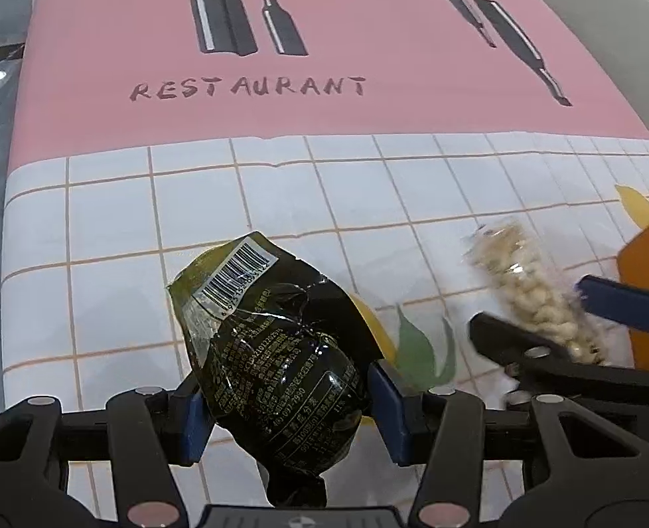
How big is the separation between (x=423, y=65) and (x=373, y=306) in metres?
0.225

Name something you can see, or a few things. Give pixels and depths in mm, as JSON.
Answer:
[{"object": "dark green snack packet", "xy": [278, 374], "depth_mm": 134}, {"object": "cloth", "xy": [298, 29], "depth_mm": 358}]

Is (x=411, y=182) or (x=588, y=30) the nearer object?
(x=411, y=182)

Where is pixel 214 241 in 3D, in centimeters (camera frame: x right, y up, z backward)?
(-5.6, 1.1, -25.0)

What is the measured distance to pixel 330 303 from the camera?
0.153m

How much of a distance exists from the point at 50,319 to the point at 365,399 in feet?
0.511

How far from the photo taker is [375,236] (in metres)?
0.278

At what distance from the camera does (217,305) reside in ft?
0.491

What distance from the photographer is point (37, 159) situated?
245mm

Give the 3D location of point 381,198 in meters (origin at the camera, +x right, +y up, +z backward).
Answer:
(0.034, 0.039, -0.292)

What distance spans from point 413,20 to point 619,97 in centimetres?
26.1

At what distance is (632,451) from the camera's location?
0.234ft

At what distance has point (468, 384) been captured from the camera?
0.248m

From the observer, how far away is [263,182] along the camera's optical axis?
0.275 meters

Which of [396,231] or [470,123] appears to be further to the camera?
[470,123]

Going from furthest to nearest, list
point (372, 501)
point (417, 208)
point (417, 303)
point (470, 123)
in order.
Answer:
point (470, 123), point (417, 208), point (417, 303), point (372, 501)

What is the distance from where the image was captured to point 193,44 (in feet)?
1.049

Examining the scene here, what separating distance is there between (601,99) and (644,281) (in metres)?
0.252
